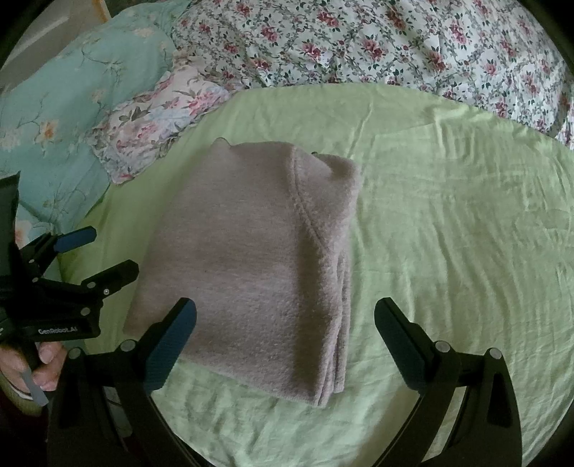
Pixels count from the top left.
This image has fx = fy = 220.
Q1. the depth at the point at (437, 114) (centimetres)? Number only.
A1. 30.5

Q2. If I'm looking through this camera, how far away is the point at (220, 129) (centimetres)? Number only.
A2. 45.5

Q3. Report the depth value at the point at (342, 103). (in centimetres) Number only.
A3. 37.9

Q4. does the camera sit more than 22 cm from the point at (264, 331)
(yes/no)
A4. No

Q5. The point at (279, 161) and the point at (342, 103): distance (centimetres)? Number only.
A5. 25.6

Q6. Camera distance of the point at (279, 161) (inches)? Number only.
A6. 9.8

